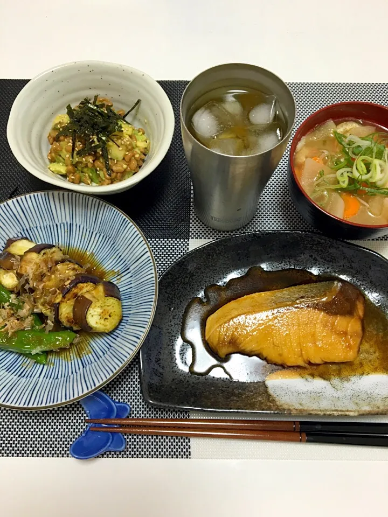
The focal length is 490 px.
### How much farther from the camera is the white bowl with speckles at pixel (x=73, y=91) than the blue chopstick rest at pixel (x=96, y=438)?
2.3 inches

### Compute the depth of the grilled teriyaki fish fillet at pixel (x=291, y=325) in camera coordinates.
15.5 inches

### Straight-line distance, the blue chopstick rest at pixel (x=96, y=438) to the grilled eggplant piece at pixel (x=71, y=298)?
4.2 inches

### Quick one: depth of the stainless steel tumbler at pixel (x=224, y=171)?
13.6 inches

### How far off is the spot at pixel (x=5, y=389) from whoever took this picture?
13.9 inches

